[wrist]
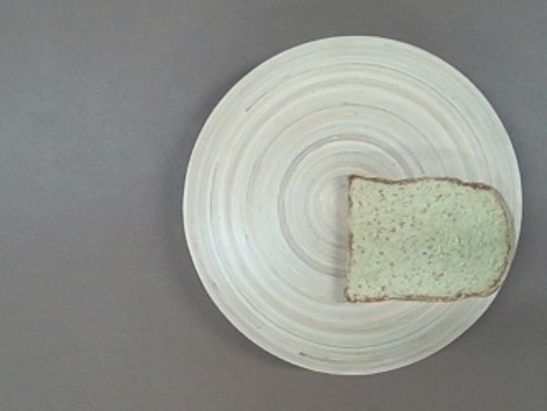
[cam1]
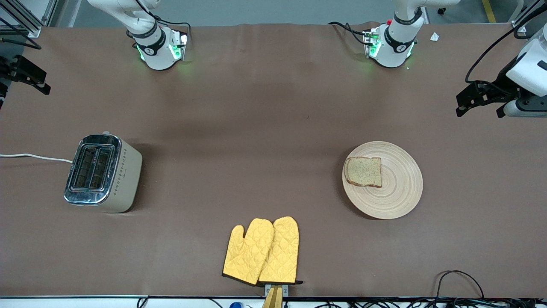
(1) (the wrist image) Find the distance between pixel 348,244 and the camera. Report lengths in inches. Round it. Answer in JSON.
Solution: {"estimate_in": 24}
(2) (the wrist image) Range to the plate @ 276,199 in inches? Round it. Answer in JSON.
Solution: {"estimate_in": 24}
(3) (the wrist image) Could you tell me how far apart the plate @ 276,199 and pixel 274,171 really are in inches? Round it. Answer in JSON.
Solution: {"estimate_in": 1}
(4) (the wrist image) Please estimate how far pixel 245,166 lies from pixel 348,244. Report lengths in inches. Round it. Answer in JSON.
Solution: {"estimate_in": 5}
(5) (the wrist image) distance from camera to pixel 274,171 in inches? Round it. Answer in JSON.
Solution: {"estimate_in": 23}
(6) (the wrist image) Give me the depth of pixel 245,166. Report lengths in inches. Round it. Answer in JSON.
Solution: {"estimate_in": 23}
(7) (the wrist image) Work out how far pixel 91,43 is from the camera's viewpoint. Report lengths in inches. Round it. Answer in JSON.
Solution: {"estimate_in": 24}
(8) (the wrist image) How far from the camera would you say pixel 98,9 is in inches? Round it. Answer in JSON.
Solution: {"estimate_in": 24}
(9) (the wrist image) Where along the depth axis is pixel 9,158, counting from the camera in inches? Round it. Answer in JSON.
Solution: {"estimate_in": 24}
